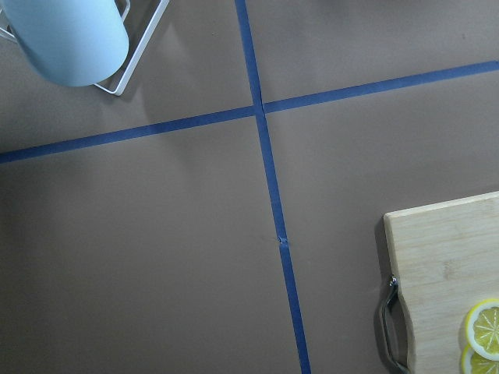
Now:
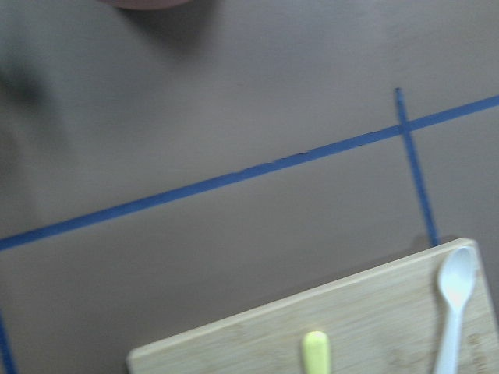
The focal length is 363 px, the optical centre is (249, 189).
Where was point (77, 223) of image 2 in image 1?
[351, 93]
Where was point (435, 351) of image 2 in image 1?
out of view
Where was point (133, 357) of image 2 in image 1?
[393, 216]
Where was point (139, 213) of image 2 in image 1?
[406, 91]
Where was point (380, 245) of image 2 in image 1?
out of view
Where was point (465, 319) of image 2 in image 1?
out of view
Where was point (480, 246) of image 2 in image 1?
out of view
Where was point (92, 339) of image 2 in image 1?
[350, 199]
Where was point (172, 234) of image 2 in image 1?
[433, 114]
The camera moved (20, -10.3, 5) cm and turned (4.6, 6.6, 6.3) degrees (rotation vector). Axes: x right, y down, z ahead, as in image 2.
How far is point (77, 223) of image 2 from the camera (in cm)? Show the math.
Match in image 1: (351, 93)
Lens distortion: small
Corrected for the turn = (351, 93) rotated by (-4.6, -6.6, -6.3) degrees = (297, 118)
Disparity in x = 297 − 77 = 220 px
Pixels from centre = 297 − 249 = 48 px
Depth = (focal length × move right − pixels from centre × move ahead) / disparity = (363 × 20 − 48 × 5) / 220 = (7260 − 240) / 220 = 7020 / 220 = 31.9 cm
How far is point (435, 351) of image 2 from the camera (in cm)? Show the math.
Match in image 1: out of view, so can't triangulate
Estimated depth ≈ 33.7 cm
